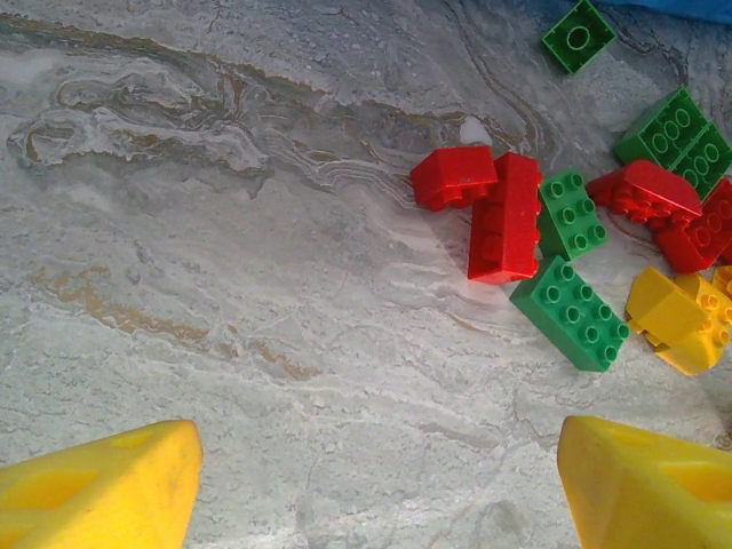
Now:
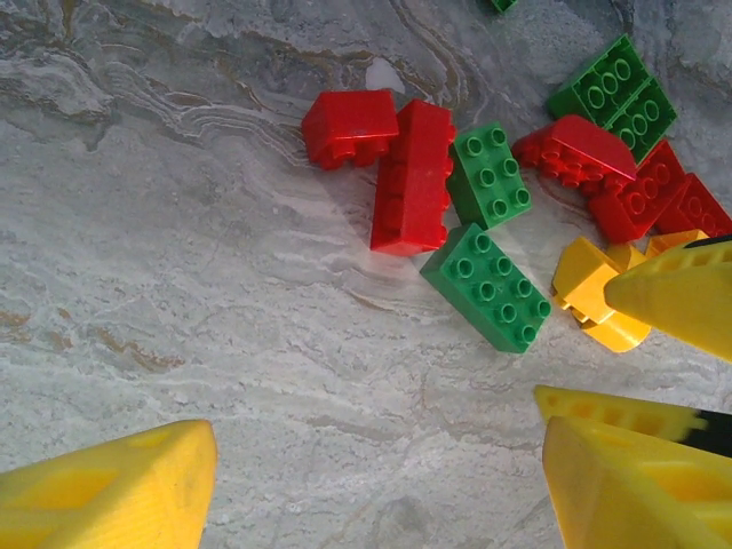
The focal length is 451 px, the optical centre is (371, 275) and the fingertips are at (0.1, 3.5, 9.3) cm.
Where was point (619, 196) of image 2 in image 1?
[686, 230]
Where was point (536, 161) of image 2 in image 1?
[608, 201]
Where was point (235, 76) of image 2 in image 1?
[358, 136]
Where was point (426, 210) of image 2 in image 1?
[520, 245]
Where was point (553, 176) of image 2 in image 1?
[622, 213]
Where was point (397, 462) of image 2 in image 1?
[495, 468]
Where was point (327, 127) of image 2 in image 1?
[440, 177]
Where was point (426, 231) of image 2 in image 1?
[521, 263]
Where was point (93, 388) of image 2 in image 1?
[253, 391]
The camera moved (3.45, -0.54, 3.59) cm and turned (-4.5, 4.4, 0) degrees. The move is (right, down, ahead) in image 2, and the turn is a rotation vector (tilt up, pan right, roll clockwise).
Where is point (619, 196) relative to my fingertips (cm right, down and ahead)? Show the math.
Same point in image 1: (686, 230)
Lens distortion: small, but the point shifts too little to triangulate reliably
Depth: about 26.3 cm
Right of the camera: about 14.6 cm
Down from the camera: about -4.7 cm
Offset = (right, down, depth) - fingertips = (14.6, -4.7, 26.3) - (0.1, 3.5, 9.3) = (14.5, -8.2, 17.0) cm
Between the fingers? no
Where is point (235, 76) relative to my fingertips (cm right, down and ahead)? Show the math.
Same point in image 1: (358, 136)
Lens distortion: small
With the camera's turn undone = (358, 136) rotated by (4.5, -4.4, 0) degrees = (322, 95)
Disparity in x = 322 - 235 = 87 px
Pixels from centre = 322 - 371 = -49 px
Depth = (focal length * move right - pixels from centre * move ahead) / disparity = (451 * 3.45 - (-49) * 3.59) / 87 = (1555.95 - (-175.91)) / 87 = 1731.86 / 87 = 19.9 cm
Right of the camera = (x - centre x) * depth / focal length = (235 - 371) * 19.9 / 451 = -6.0 cm
Down from the camera = (y - centre y) * depth / focal length = (76 - 275) * 19.9 / 451 = -8.8 cm
Offset = (right, down, depth) - fingertips = (-6.0, -8.8, 19.9) - (0.1, 3.5, 9.3) = (-6.1, -12.3, 10.6) cm
Between the fingers? no
